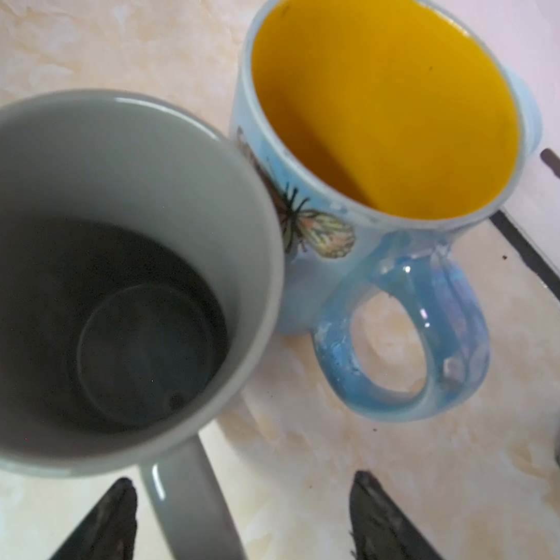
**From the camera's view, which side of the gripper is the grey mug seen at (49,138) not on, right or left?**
Right.

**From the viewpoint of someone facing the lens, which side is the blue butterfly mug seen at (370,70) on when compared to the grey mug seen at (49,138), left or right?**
Left.

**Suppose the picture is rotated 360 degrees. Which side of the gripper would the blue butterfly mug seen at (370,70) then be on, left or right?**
Right.

